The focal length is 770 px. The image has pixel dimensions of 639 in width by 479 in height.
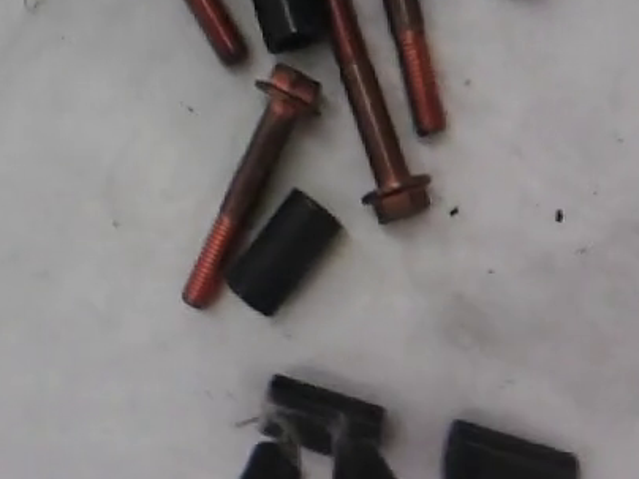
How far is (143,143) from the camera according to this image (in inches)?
9.03

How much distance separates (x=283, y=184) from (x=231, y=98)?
2.9 centimetres

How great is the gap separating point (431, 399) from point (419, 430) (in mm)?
10

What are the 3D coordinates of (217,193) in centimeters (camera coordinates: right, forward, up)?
(-3.0, 22.8, 1.3)

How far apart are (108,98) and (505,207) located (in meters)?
0.119

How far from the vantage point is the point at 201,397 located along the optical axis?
0.766ft

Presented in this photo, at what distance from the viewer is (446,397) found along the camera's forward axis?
0.225 meters

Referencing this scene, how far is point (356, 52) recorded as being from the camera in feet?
0.688

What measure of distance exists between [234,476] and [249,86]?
0.117m

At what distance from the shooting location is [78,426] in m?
0.239

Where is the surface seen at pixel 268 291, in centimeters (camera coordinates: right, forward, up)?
(-1.4, 21.4, -1.4)

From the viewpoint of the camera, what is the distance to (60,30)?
9.03 inches

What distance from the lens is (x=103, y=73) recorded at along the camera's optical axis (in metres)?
0.229

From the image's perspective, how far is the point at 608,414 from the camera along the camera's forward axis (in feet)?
0.722

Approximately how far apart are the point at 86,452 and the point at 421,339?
110 mm

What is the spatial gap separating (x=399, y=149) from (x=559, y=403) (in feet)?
0.280

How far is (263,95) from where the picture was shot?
224mm

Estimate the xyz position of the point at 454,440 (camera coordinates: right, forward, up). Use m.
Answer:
(0.037, 0.213, -0.055)
